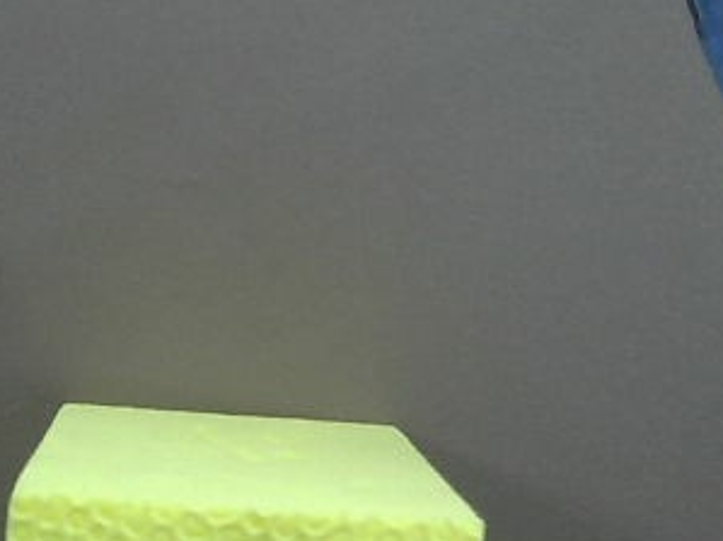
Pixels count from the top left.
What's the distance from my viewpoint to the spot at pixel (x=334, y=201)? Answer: ~20.5 cm.
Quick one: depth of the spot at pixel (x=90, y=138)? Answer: ~19.7 cm.
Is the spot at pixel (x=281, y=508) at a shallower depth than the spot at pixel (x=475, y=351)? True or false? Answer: True.
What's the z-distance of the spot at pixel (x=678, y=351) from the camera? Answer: ~21.6 cm.
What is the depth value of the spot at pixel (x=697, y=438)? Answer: ~21.7 cm.
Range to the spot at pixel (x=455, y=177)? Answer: ~20.8 cm.
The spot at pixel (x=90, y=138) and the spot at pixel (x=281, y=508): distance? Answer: ~8.4 cm.
